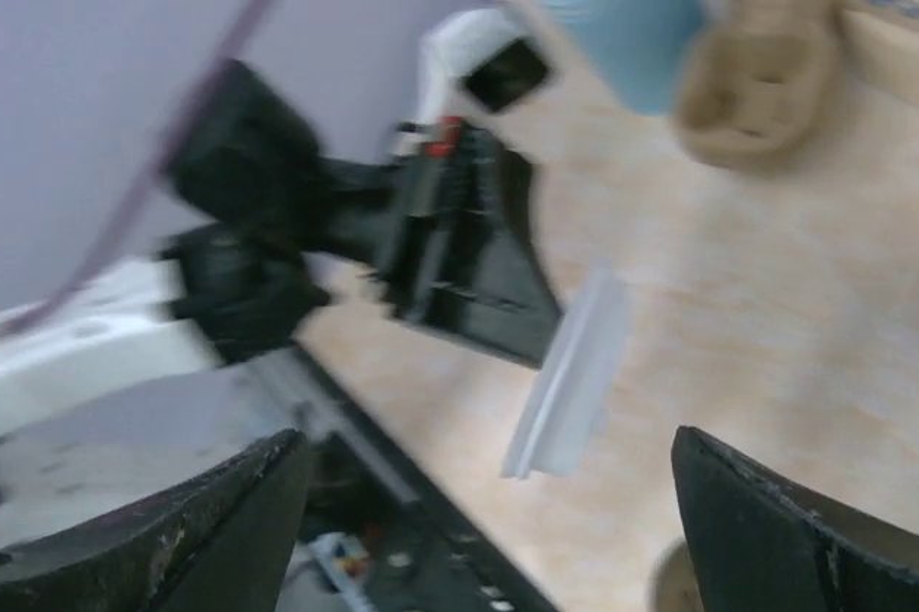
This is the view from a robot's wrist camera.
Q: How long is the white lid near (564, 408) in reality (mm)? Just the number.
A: 68
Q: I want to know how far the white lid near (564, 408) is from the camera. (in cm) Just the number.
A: 20.1
